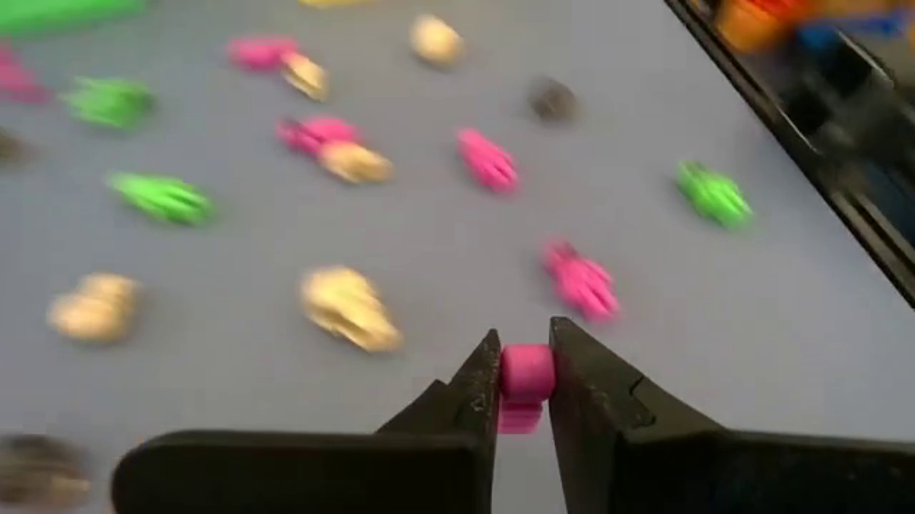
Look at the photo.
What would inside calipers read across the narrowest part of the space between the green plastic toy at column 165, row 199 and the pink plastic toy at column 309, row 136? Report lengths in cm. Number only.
4.6
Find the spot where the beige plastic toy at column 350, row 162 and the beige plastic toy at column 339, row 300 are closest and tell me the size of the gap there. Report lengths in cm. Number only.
5.4
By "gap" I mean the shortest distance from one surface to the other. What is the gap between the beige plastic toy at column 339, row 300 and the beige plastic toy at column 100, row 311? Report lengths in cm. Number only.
5.8
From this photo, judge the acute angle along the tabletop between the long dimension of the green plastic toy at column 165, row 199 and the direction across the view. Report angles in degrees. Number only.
23
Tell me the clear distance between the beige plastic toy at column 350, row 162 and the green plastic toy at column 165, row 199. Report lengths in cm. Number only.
5.1
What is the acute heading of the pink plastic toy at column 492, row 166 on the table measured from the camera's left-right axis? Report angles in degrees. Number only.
56
